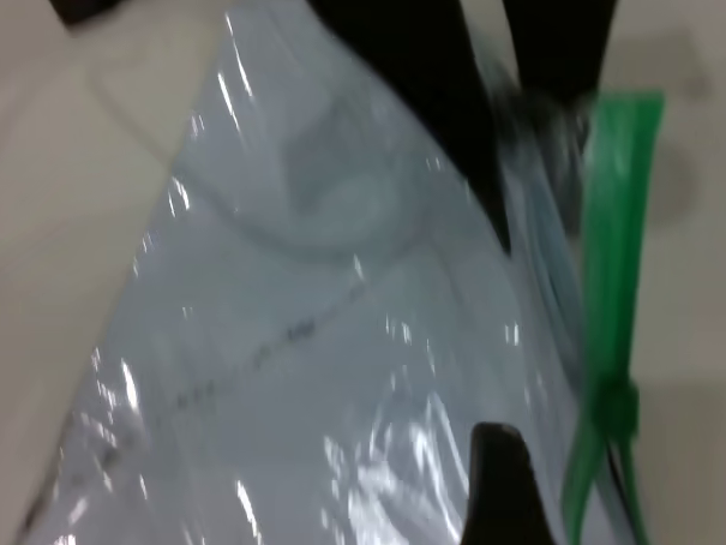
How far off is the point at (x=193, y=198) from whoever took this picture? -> 0.288 m
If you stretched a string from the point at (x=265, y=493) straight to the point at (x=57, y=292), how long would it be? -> 0.116 m
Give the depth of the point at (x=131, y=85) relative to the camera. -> 0.300 m
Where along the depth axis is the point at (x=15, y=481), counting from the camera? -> 0.278 m
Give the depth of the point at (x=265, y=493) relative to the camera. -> 0.255 m
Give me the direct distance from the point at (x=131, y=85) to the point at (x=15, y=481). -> 0.161 m
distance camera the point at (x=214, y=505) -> 0.259 m
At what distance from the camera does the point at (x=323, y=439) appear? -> 0.256 m
